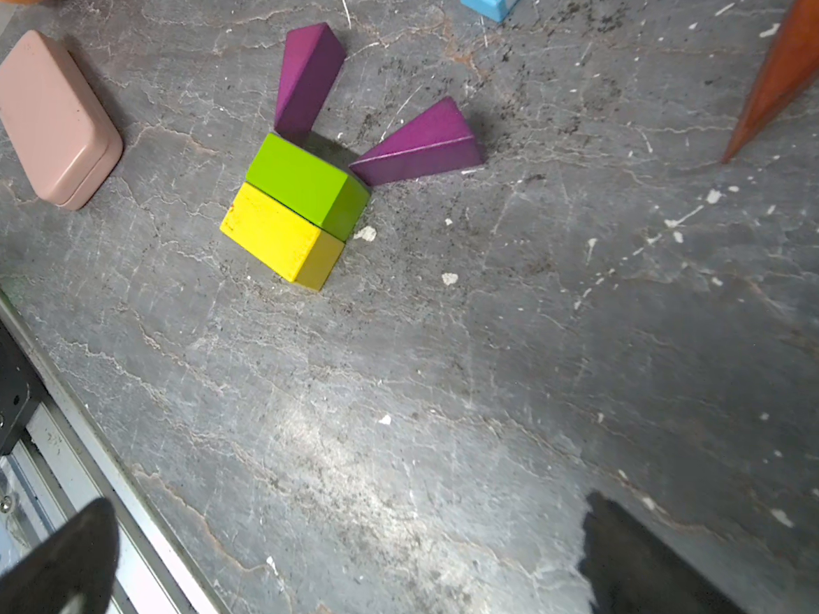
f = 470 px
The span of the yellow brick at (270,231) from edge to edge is three centimetres.
